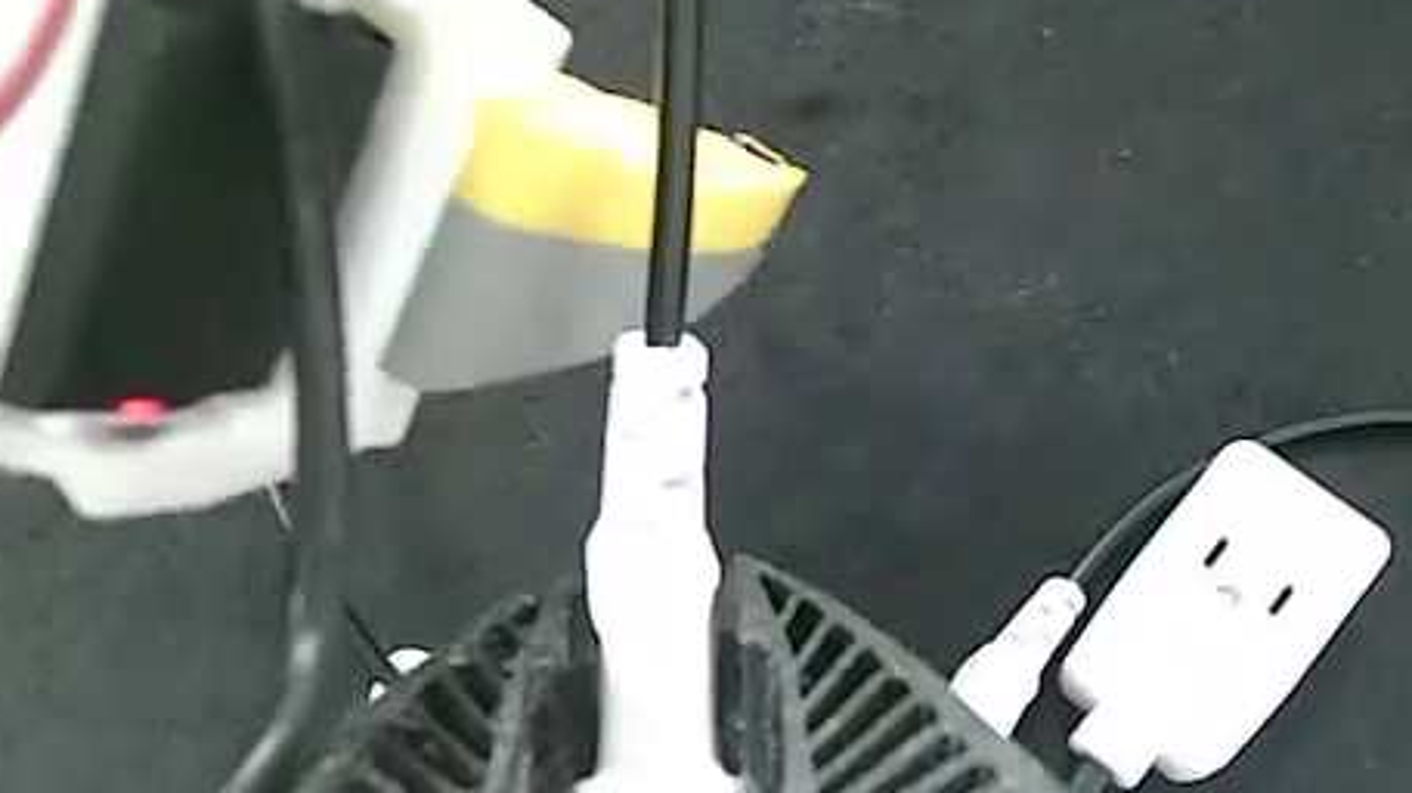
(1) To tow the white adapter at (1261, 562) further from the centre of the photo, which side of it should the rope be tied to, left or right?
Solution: right
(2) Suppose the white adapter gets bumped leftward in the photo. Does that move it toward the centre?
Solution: yes
